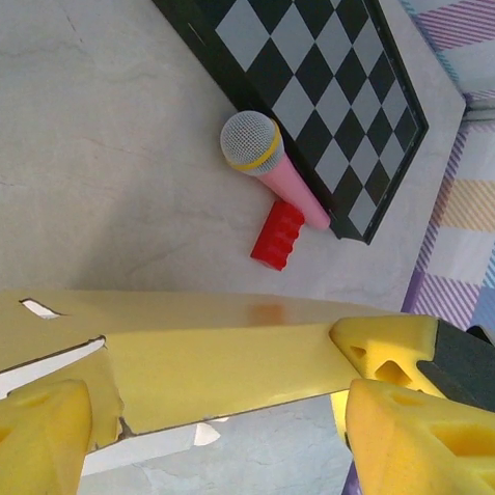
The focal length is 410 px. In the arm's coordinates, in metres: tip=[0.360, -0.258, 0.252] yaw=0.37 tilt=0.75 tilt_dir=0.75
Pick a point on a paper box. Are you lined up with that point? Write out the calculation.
Paper box: pixel (221, 351)
Going straight down, the gripper lands at: (165, 367)
Gap right in the image ~ 0.021 m
Gap up in the image ~ -0.003 m
Image right, in the arm's axes = (cos(yaw), sin(yaw)) = (cos(0.37), sin(0.37)) = (0.932, 0.362)
Image up, in the arm's axes = (-sin(yaw), cos(yaw)) = (-0.362, 0.932)
Move = gap right * image right + gap up * image up = 0.021 * (0.932, 0.362) + (-0.003) * (-0.362, 0.932) = (0.021, 0.005) m
Target = tip + move = (0.360, -0.258) + (0.021, 0.005) = (0.381, -0.253) m
Length of the move = sqrt(0.021**2 + 0.005**2) = 0.022 m
Lined up (within 0.02 m)? 0.022 >= 0.02, so no
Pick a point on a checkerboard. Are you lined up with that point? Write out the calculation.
Checkerboard: pixel (325, 90)
Going straight down, the gripper lands at: (165, 367)
Gap right in the image ~ 0.284 m
Gap up in the image ~ 0.121 m
Image right, in the arm's axes = (cos(yaw), sin(yaw)) = (cos(0.37), sin(0.37)) = (0.932, 0.362)
Image up, in the arm's axes = (-sin(yaw), cos(yaw)) = (-0.362, 0.932)
Move = gap right * image right + gap up * image up = 0.284 * (0.932, 0.362) + 0.121 * (-0.362, 0.932) = (0.221, 0.216) m
Target = tip + move = (0.360, -0.258) + (0.221, 0.216) = (0.581, -0.042) m
Length of the move = sqrt(0.221**2 + 0.216**2) = 0.309 m
Lined up (within 0.02 m)? 0.309 >= 0.02, so no
